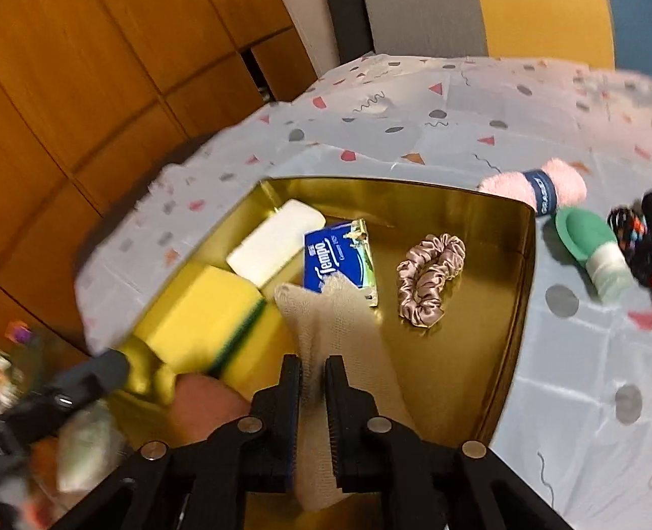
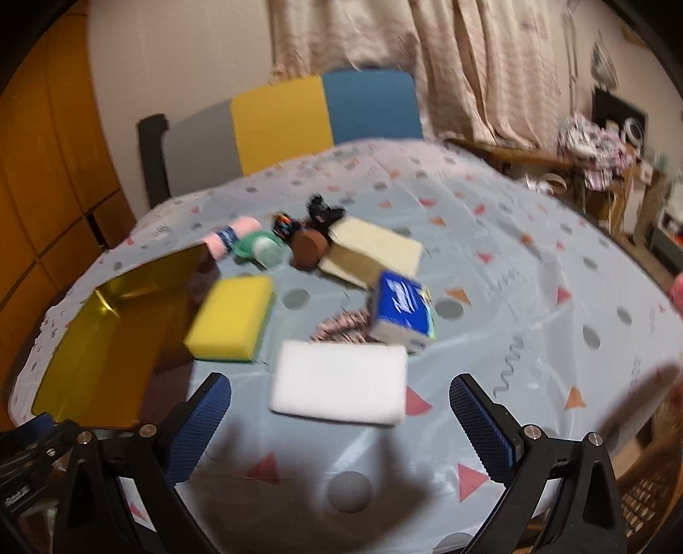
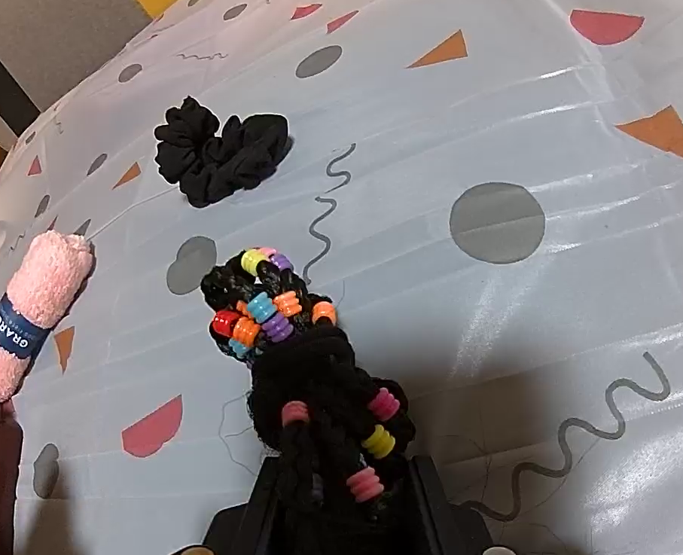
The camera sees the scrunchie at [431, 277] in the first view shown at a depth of 206mm.
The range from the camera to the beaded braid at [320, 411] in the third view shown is 106mm.
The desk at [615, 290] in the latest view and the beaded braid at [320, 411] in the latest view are 89mm apart.
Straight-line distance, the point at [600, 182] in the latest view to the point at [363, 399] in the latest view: 105mm.
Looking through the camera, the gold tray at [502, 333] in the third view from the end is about 186mm away.
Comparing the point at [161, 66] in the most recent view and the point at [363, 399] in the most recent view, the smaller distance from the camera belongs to the point at [363, 399] in the most recent view.
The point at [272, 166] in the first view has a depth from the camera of 455mm.
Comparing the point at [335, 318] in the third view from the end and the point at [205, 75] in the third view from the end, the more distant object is the point at [205, 75] in the third view from the end.
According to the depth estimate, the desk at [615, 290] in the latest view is 116mm from the camera.
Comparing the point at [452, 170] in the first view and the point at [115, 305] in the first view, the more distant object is the point at [115, 305] in the first view.
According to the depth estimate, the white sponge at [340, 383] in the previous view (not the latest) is 178mm from the camera.
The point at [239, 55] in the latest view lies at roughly 373mm from the camera.
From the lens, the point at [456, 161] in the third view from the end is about 327mm away.
